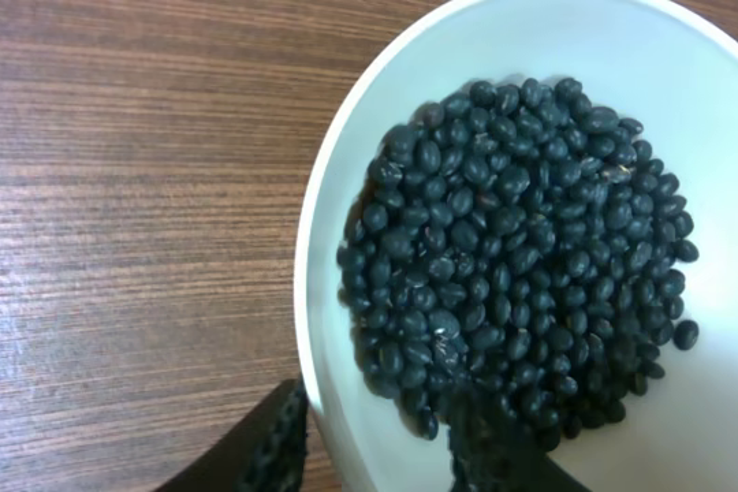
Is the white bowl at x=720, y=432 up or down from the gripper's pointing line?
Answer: Down.
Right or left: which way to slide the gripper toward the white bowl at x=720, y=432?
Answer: Right.
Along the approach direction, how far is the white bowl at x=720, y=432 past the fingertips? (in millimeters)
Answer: 27 millimeters.
